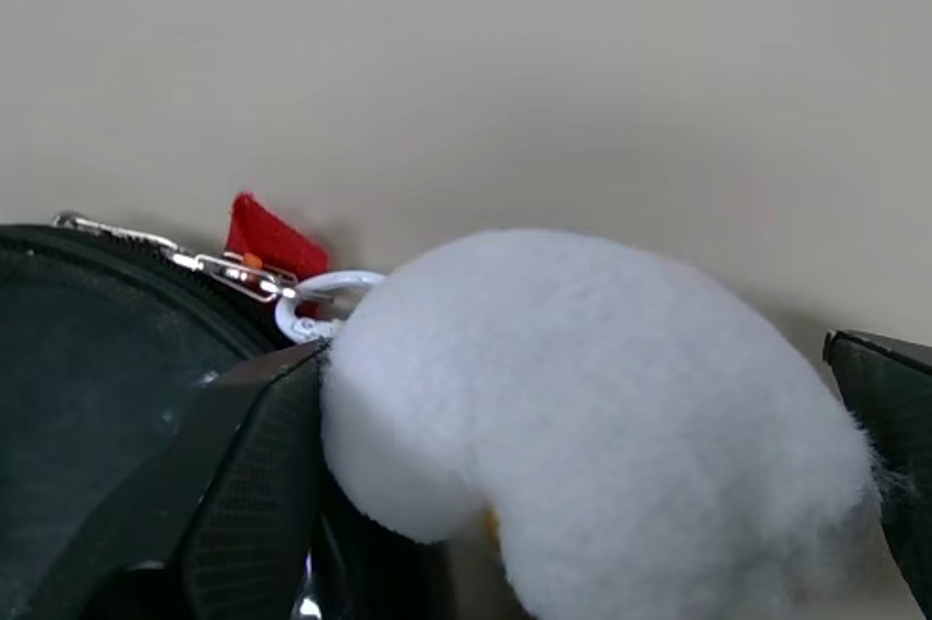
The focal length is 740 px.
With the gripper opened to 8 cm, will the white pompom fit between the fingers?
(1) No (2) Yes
2
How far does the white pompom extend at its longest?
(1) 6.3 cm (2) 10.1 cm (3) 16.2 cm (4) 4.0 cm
1
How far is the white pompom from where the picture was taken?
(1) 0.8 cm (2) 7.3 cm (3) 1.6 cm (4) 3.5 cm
2
